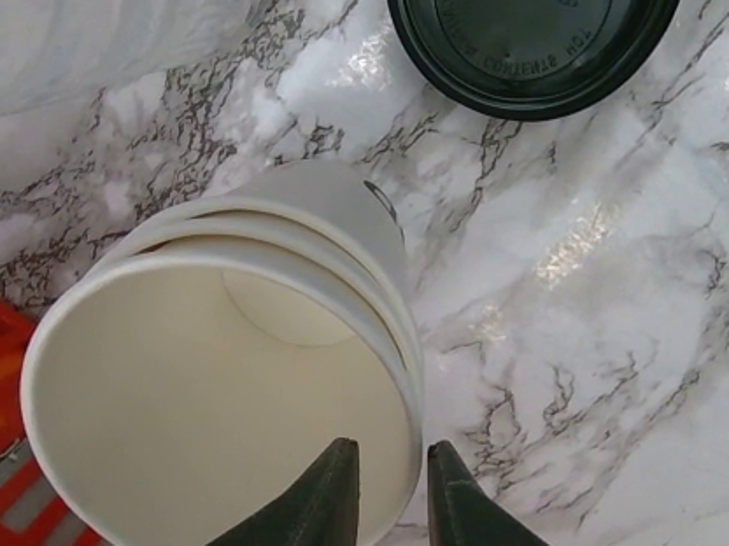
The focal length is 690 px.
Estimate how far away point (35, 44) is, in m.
0.118
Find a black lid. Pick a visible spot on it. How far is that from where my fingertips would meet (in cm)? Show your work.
Where the fingertips would meet: pixel (390, 448), depth ~ 14.9 cm
Black lid: pixel (526, 25), depth ~ 22.8 cm
Forward = object depth - fingertip depth = 22.8 - 14.9 = 7.9 cm
Right of the fingertips ~ 4.2 cm
Down from the fingertips ~ -13.1 cm
Total distance = sqrt(forward**2 + right**2 + down**2) = sqrt(7.9**2 + 4.2**2 + (-13.1)**2) = 15.9 cm
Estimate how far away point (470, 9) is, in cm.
22.6
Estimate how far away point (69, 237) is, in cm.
28.3
